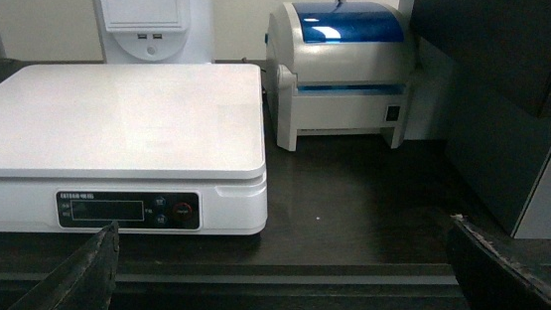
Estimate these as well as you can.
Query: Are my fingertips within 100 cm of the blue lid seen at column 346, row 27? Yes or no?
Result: yes
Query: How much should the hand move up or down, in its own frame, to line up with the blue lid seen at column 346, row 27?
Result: down: 5.0 cm
